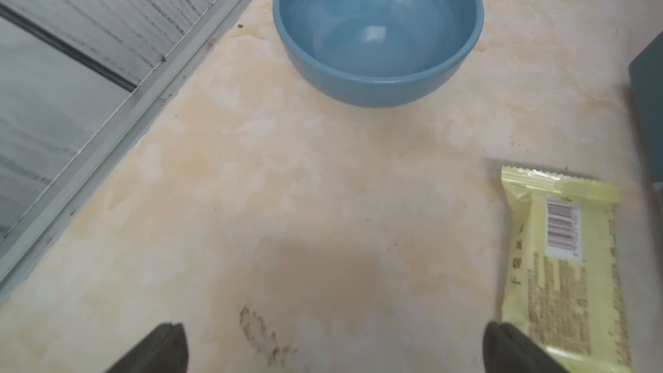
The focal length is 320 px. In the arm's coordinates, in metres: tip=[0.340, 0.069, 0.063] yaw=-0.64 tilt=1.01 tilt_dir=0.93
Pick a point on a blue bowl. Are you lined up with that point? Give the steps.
Blue bowl: pixel (376, 18)
Where the gripper would land if lowered straight down: (322, 337)
Error right in the picture ~ 0.039 m
Error up in the picture ~ 0.181 m
Picture right, in the arm's axes = (cos(yaw), sin(yaw)) = (cos(-0.64), sin(-0.64)) = (0.802, -0.597)
Picture up, in the arm's axes = (-sin(yaw), cos(yaw)) = (0.597, 0.802)
Move = error right * picture right + error up * picture up = 0.039 * (0.802, -0.597) + 0.181 * (0.597, 0.802) = (0.139, 0.122) m
Goal = tip + move = (0.340, 0.069) + (0.139, 0.122) = (0.479, 0.191) m
Length of the move = sqrt(0.139**2 + 0.122**2) = 0.185 m
Lined up (within 0.02 m)? 0.185 >= 0.02, so no
